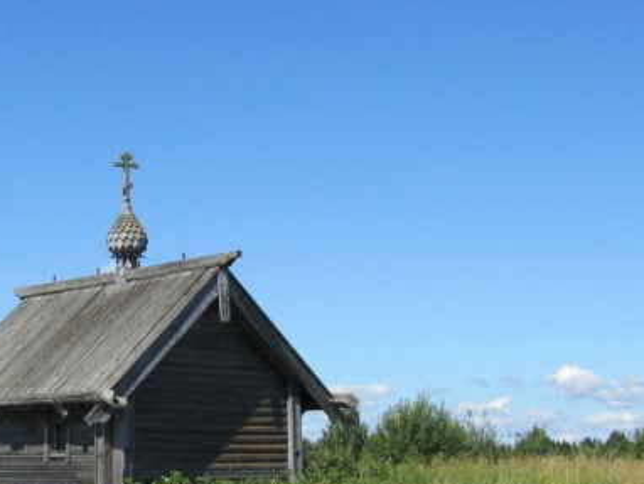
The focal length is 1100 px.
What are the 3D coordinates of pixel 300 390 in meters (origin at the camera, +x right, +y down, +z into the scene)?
(-0.42, 2.90, 21.32)

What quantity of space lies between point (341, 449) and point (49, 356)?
45.1 ft

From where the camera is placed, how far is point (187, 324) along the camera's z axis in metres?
18.9

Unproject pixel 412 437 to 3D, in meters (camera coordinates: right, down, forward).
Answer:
(2.81, 6.23, 35.15)

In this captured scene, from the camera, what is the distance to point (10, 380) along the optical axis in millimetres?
20627

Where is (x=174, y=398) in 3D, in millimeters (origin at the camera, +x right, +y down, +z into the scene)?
(-2639, 2818, 19369)

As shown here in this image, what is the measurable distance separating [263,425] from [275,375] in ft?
3.32

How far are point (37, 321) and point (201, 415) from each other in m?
5.42

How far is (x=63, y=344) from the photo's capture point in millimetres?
20839

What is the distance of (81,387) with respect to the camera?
1823 centimetres

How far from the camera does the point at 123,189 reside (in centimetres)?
2450

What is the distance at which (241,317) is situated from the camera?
20.2 metres

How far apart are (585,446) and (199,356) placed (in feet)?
77.5

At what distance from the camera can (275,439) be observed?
20.8m

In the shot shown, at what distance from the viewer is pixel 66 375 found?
19.3 metres

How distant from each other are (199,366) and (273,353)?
1.50m

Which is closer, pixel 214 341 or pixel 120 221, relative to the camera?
pixel 214 341

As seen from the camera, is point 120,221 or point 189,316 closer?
point 189,316

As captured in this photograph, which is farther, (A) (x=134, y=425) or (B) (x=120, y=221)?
(B) (x=120, y=221)

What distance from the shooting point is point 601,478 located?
22.0m

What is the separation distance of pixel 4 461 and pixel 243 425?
4868 mm
